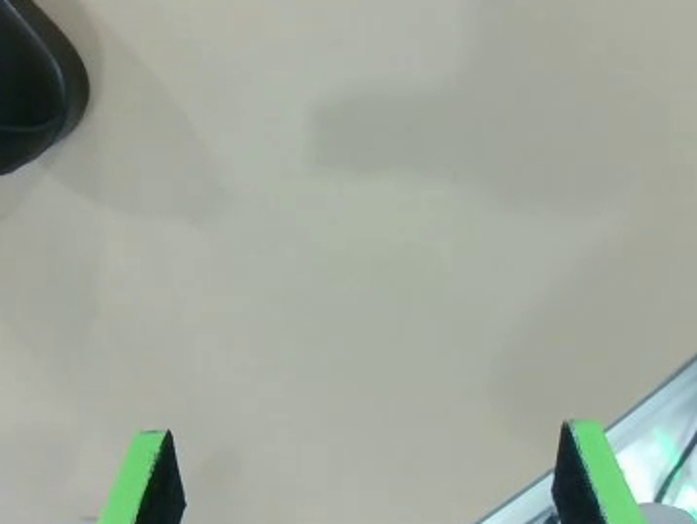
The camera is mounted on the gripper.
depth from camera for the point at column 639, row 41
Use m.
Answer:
0.288 meters
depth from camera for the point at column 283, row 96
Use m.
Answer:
0.313 meters
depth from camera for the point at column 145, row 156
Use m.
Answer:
0.329 meters
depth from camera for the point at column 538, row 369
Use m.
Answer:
0.346 meters
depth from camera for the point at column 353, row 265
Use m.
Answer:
0.337 meters
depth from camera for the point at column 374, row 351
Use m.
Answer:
0.351 meters
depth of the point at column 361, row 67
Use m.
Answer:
0.305 meters
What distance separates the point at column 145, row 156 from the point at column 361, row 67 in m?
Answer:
0.112 meters
